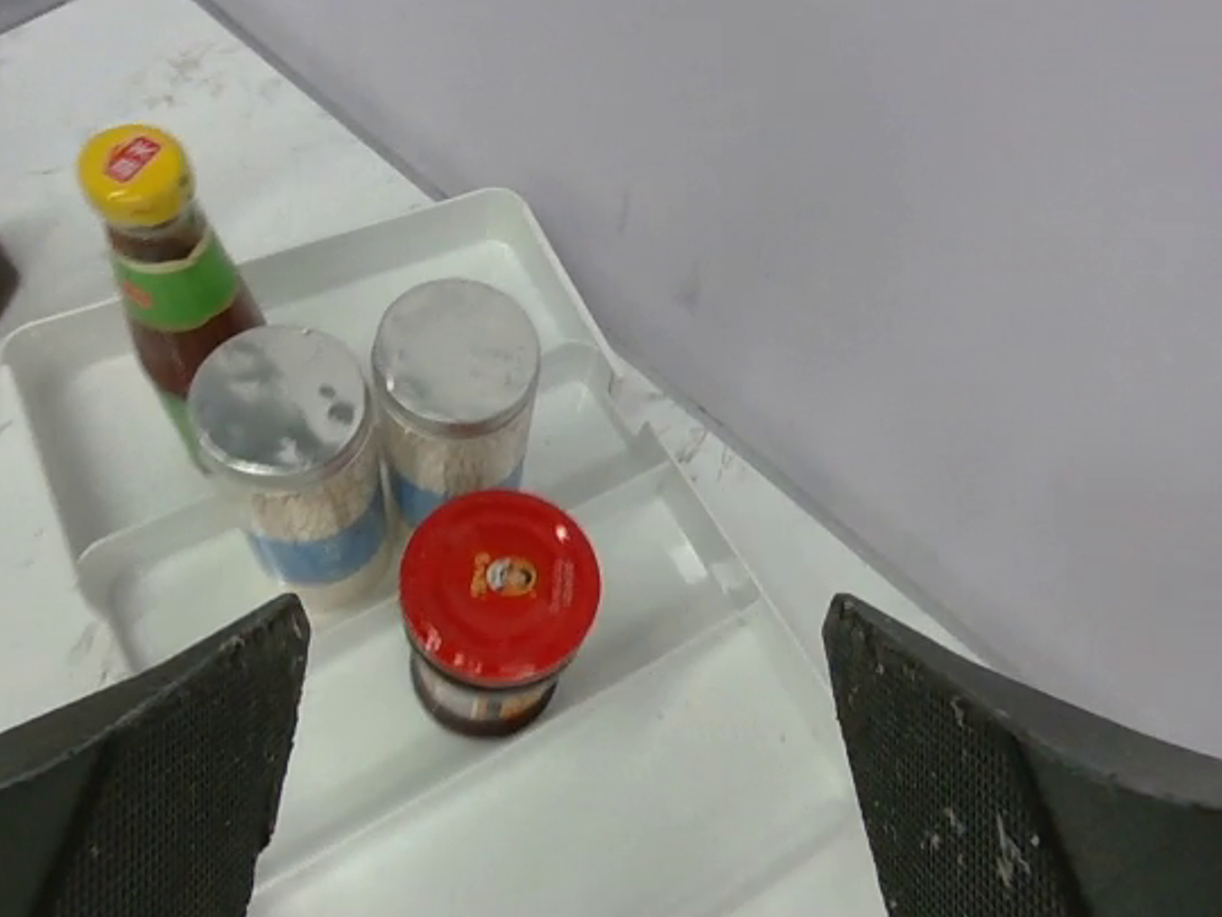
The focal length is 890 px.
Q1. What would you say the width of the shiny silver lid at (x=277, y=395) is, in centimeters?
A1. It measures about 5.7 centimeters.

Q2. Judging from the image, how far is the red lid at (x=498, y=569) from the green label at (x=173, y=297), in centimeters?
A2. Looks like 15.1 centimeters.

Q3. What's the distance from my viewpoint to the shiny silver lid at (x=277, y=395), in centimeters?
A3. Around 29.0 centimeters.

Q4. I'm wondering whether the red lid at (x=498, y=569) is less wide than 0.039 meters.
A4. nope

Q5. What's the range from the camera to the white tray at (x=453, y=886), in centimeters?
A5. 37.2 centimeters from the camera.

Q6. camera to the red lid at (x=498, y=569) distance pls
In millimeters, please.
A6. It's 290 millimeters away.

